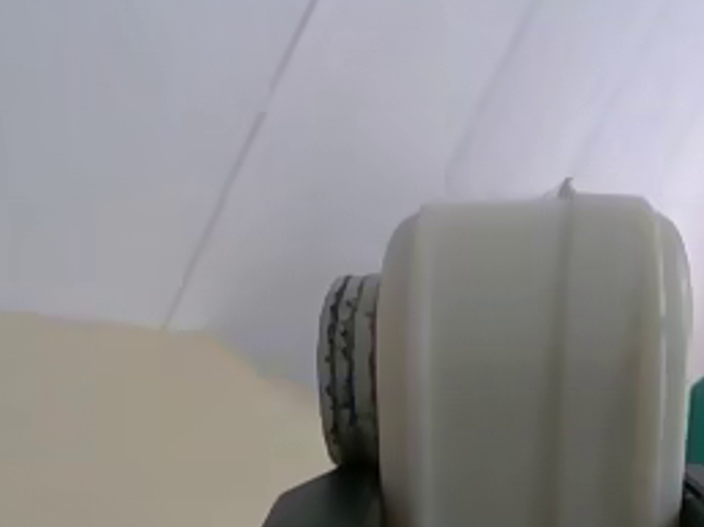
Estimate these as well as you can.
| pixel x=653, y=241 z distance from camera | 8.8 centimeters. |
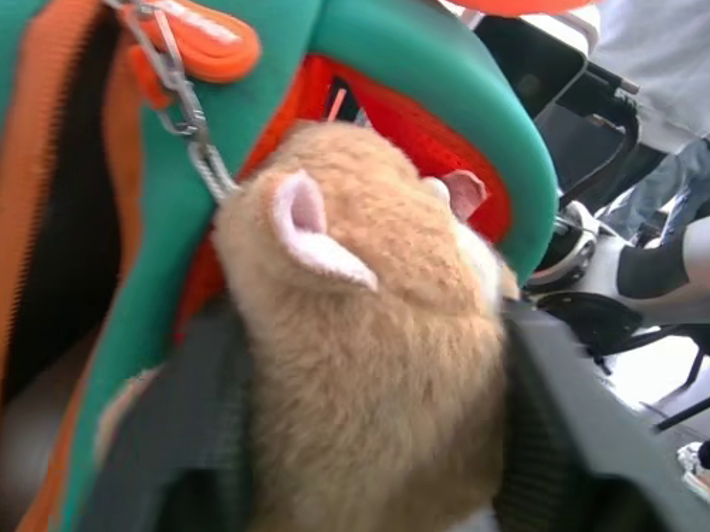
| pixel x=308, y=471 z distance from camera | 7.2 centimeters. |
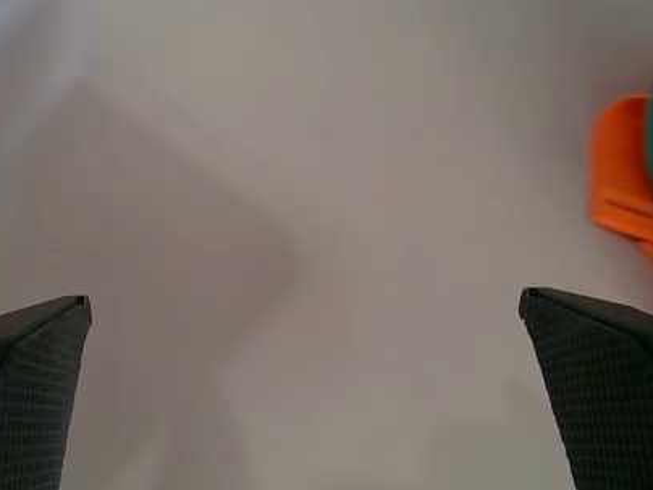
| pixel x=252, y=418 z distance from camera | 15.4 centimeters. |
